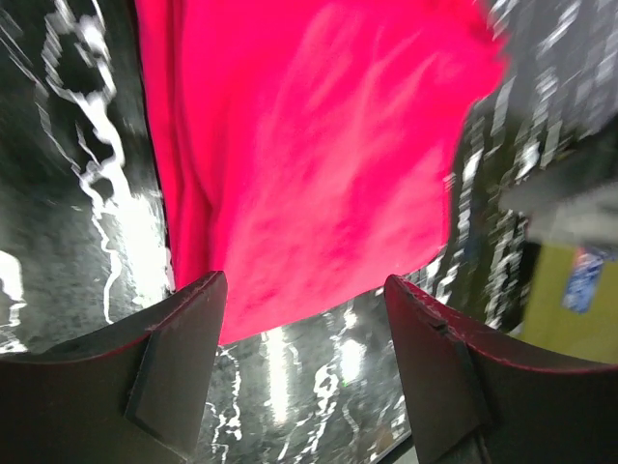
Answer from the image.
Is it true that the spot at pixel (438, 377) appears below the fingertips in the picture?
Yes.
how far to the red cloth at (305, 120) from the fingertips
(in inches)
4.0 inches, roughly.
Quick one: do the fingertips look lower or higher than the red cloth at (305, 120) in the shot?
The fingertips are lower in the shot.
